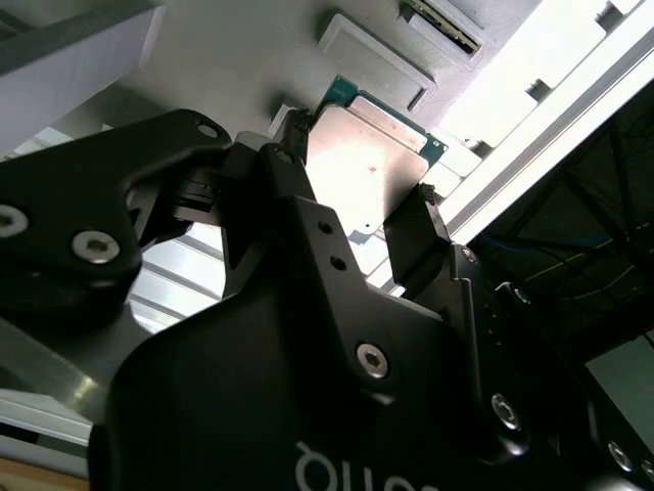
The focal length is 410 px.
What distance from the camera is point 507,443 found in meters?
0.069

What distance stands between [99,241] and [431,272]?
0.098m

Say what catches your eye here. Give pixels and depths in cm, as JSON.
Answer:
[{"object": "cpu", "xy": [368, 165], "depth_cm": 14.5}]

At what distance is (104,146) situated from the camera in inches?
3.23

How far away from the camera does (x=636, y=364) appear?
1.012 meters

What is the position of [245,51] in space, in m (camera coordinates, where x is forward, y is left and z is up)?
(0.193, 0.038, 0.092)

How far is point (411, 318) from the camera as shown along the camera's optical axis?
0.307 ft

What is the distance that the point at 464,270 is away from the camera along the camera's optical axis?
0.117m

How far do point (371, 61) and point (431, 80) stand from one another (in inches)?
1.18

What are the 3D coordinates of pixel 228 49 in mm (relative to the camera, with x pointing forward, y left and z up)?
(193, 46, 93)

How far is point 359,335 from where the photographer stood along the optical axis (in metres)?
0.070

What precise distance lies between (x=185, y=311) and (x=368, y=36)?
9.57 inches

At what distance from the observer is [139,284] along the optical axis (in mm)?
306

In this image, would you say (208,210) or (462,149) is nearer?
(208,210)

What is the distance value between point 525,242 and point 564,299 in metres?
0.448

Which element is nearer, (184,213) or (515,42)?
(184,213)

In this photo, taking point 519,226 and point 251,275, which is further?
point 519,226

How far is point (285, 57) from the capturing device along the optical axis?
0.637 feet
